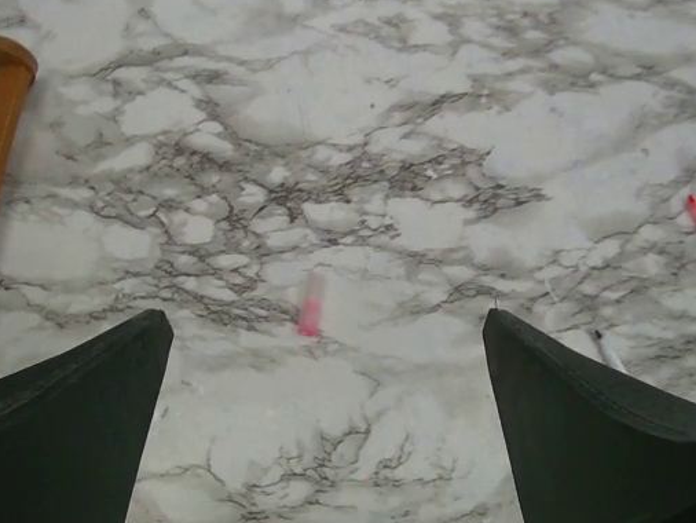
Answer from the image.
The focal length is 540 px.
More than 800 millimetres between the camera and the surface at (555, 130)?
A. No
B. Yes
A.

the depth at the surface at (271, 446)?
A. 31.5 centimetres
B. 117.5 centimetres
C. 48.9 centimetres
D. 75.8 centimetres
A.

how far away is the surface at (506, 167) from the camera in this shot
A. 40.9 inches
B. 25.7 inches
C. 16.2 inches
C.

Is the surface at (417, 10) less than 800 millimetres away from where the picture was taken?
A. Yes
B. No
A.

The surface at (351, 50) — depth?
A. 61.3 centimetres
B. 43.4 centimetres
B.

